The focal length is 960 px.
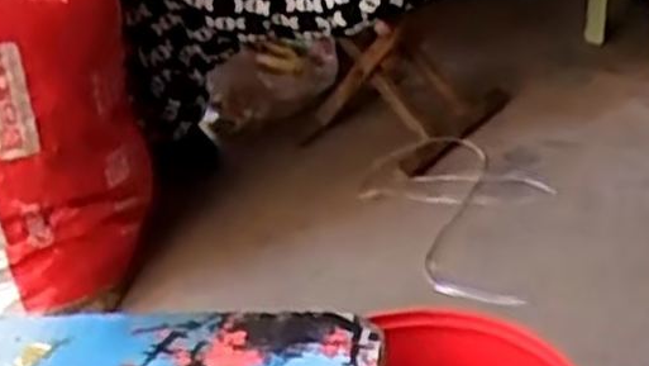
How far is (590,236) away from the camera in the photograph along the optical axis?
1.313 metres

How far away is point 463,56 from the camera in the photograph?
65.59 inches

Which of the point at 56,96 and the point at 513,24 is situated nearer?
the point at 56,96

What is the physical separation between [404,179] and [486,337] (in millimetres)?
746

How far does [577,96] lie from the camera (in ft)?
5.353

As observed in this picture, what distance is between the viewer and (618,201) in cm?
139.3

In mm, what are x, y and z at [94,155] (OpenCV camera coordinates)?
(-296, -37, 1323)

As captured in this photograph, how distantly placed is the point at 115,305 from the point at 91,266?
2.87 inches

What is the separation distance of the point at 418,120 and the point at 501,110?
0.494 ft

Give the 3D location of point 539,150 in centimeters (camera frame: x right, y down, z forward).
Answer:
(34.9, -5.4, 153.4)

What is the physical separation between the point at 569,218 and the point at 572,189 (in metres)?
0.073

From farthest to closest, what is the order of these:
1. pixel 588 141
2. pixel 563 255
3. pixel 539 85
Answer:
pixel 539 85
pixel 588 141
pixel 563 255

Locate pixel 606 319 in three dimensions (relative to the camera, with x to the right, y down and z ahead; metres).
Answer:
(0.359, 0.175, 1.193)

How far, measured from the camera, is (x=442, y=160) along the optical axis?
4.983 ft

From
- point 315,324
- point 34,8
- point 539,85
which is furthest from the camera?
point 539,85

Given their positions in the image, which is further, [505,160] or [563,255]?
[505,160]

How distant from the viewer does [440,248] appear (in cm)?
129.4

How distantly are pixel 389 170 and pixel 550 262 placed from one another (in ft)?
1.069

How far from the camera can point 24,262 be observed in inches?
51.63

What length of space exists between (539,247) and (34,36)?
69.8cm

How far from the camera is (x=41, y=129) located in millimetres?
1248

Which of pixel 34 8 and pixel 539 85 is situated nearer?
pixel 34 8

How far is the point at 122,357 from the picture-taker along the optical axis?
1.950ft
